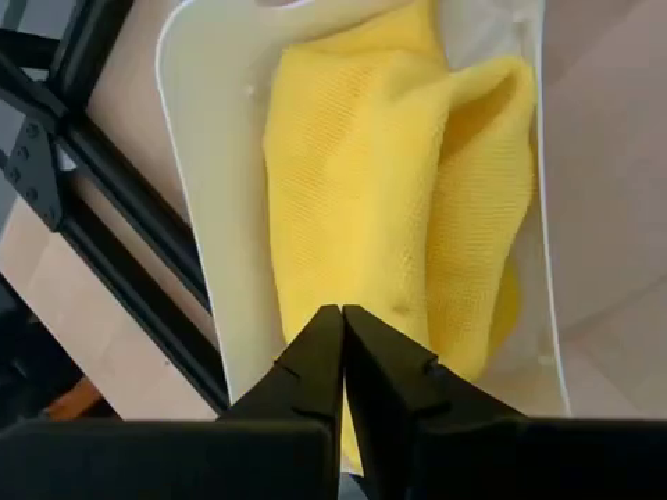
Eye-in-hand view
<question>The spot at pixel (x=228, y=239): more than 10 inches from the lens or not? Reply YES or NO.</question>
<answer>NO</answer>
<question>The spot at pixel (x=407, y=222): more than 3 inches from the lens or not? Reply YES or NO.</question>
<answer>YES</answer>
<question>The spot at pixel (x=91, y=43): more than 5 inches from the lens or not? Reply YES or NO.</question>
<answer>YES</answer>
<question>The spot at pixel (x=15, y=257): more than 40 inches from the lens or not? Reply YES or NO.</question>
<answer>NO</answer>
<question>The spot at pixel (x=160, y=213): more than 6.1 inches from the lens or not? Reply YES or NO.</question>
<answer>YES</answer>
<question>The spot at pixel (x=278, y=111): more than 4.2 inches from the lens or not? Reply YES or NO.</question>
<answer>YES</answer>
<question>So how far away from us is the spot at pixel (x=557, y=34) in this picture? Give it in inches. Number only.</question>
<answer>8.0</answer>
